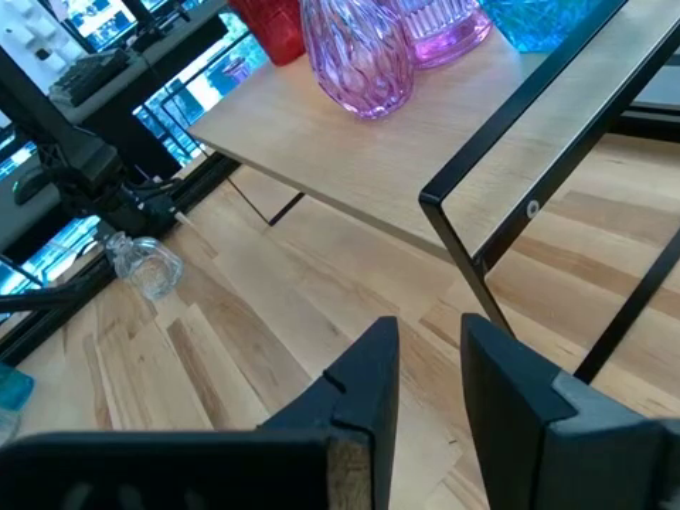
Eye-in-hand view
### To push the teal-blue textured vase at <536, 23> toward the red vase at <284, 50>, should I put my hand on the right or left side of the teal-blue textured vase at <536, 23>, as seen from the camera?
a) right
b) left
a

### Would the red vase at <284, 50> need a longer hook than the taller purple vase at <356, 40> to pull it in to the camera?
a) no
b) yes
b

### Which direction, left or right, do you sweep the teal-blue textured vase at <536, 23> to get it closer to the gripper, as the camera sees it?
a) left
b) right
a

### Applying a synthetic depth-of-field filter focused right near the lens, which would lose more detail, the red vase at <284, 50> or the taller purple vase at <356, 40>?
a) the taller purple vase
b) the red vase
b

